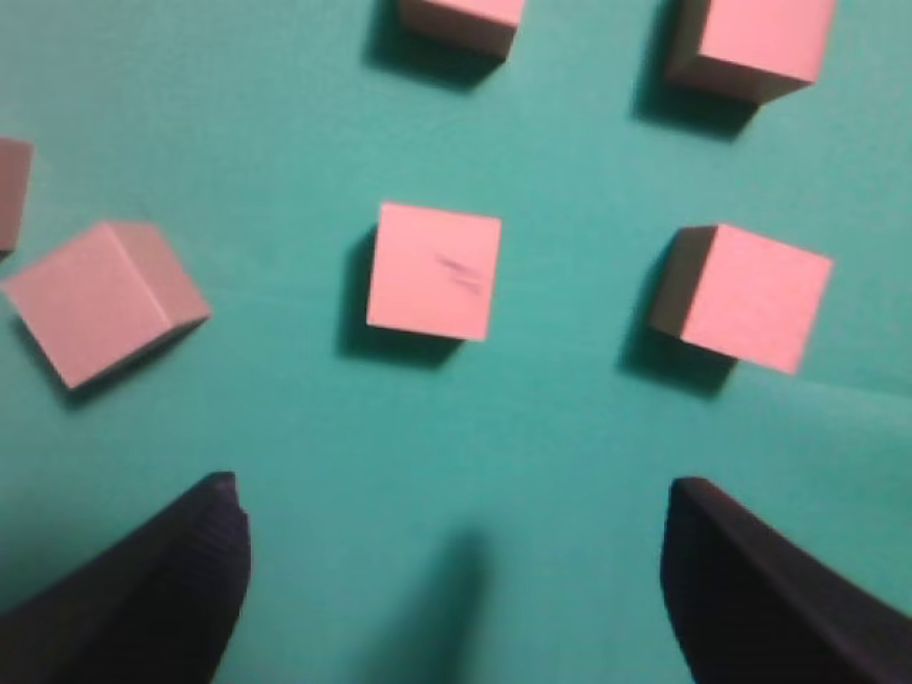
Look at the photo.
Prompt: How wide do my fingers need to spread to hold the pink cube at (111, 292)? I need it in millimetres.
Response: It measures about 39 mm.

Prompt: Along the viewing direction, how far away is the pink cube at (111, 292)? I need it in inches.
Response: Its depth is about 6.6 in.

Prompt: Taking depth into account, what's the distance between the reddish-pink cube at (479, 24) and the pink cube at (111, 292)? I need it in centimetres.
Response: About 11.1 cm apart.

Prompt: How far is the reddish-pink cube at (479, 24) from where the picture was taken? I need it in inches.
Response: 6.9 in or so.

